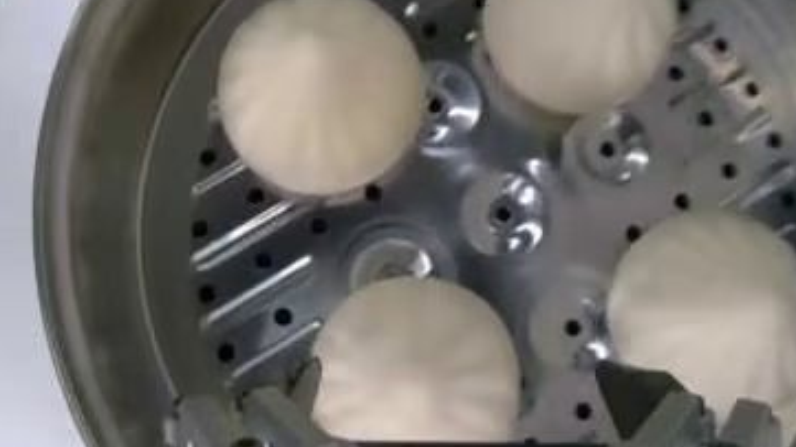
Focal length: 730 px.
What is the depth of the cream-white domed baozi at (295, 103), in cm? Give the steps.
True size ≈ 7.3 cm
Opposite edges: (228, 137), (411, 46)
Size in pixels = √((411 − 228)² + (137 − 46)²) = 204 px
Depth = focal length × true size ÷ size in pixels = 730 × 7.3 ÷ 204 = 26.1 cm
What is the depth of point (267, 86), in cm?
24.5
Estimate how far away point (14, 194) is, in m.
0.427
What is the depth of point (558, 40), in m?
0.265
